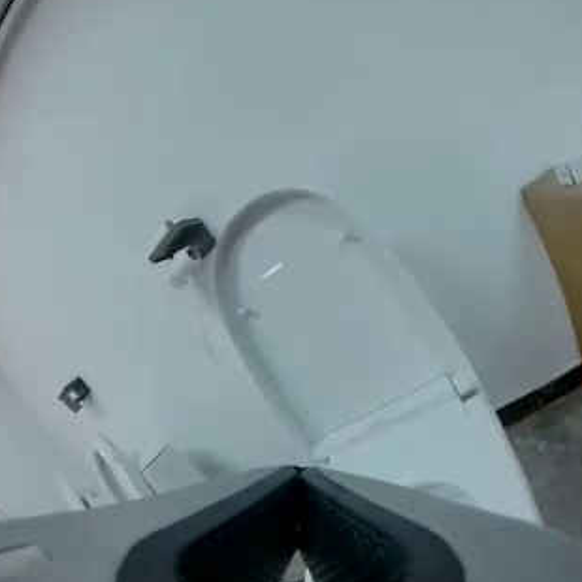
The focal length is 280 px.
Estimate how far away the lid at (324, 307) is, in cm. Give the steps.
Physical size: about 47.7 cm
Edge pixels: (261, 199), (381, 405)
Size in the image = sqrt((381 - 261)^2 + (405 - 199)^2) = 238 px
Depth = focal length * physical size / size in the image = 280 * 47.7 / 238 = 56.1 cm
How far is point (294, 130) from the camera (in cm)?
61.3
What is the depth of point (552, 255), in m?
0.566
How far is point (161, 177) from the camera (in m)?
0.726
